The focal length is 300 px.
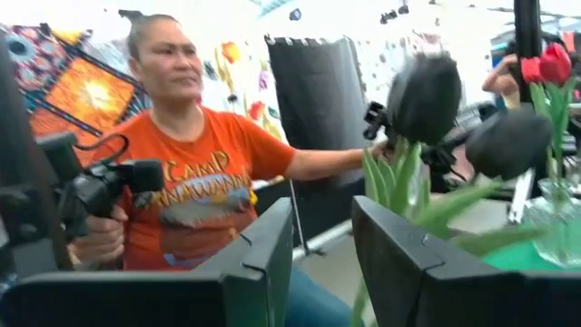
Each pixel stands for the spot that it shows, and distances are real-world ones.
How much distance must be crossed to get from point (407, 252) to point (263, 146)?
0.800 metres

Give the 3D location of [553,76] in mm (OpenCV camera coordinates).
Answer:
(341, -113, 378)

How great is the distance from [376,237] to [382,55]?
291.6 cm

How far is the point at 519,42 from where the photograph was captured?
613 millimetres

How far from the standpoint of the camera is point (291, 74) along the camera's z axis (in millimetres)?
2214

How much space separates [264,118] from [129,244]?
1559mm

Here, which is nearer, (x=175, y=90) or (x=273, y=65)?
(x=175, y=90)

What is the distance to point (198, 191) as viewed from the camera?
28.42 inches

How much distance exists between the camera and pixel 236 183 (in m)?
0.775

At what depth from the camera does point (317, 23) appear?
2.475 metres

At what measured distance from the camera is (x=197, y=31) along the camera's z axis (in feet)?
6.390

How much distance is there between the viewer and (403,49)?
2818 mm

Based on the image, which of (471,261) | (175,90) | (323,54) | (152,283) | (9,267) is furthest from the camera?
(323,54)

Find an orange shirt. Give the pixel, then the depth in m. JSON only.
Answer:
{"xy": [195, 173], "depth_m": 0.723}

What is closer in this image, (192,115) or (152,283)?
(152,283)

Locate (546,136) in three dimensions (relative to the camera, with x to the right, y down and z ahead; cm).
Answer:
(14.8, -1.6, 16.9)

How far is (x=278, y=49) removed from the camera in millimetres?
2151

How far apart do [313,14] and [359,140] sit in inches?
45.17
